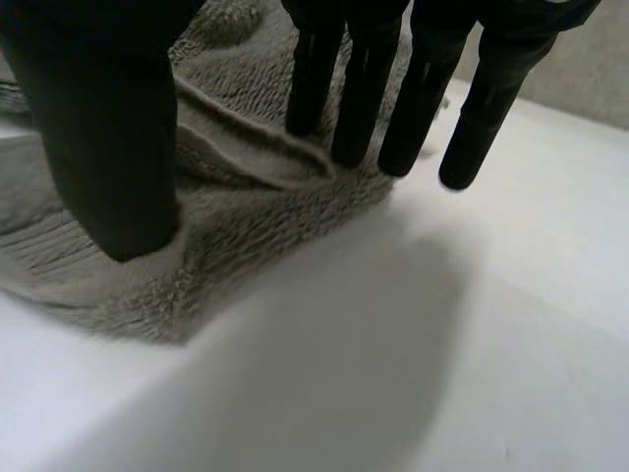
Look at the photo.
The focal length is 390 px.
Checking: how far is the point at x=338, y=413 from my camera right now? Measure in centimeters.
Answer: 13.6cm
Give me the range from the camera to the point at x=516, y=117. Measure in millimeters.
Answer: 437mm
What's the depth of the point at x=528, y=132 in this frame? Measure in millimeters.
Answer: 377mm
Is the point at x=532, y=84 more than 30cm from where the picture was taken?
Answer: Yes
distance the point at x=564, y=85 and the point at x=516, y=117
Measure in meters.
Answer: 0.206m
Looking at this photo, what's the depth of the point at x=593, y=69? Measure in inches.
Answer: 21.2in
